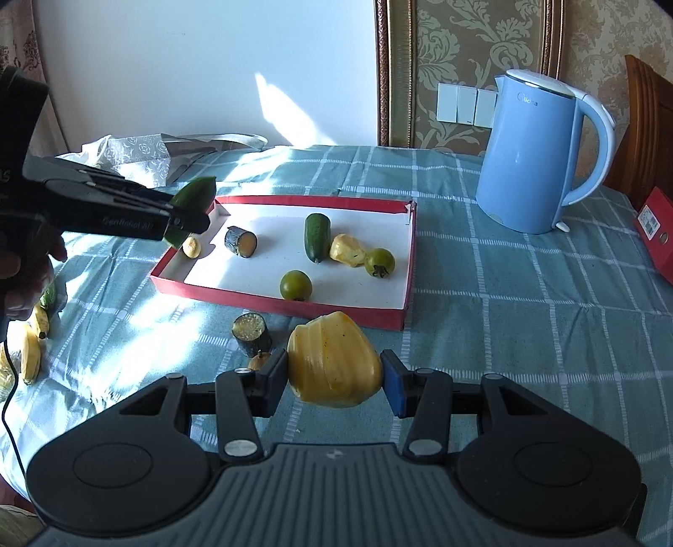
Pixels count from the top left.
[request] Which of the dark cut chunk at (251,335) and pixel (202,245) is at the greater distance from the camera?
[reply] Pixel (202,245).
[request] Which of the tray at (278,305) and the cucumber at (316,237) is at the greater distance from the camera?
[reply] The cucumber.
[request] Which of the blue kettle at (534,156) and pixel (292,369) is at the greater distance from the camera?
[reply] The blue kettle at (534,156).
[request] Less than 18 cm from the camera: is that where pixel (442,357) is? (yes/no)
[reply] No.
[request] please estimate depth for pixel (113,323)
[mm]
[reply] 340 mm.
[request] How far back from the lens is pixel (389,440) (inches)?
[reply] 9.5 in.
